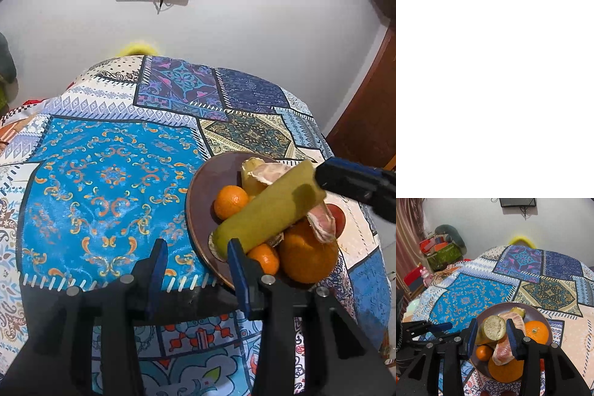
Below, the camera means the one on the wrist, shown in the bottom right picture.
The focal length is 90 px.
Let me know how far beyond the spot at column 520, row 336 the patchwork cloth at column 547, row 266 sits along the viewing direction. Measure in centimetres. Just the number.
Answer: 29.1
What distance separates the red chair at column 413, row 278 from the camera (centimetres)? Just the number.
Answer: 68.3
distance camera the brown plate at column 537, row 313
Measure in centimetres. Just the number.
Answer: 21.2
